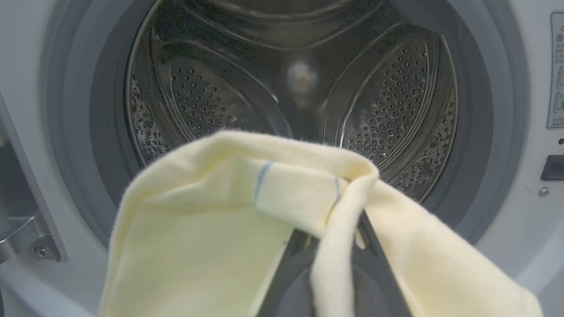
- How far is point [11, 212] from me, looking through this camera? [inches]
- Its depth is about 10.1 inches.
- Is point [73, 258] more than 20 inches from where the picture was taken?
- no
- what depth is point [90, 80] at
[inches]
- It's 8.8 inches away.
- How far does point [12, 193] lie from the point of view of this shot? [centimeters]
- The depth is 25.1 centimeters.
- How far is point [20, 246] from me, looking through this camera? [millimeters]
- I'd estimate 249 millimeters.
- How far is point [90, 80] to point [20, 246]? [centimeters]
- Somewhere around 13.3 centimeters.
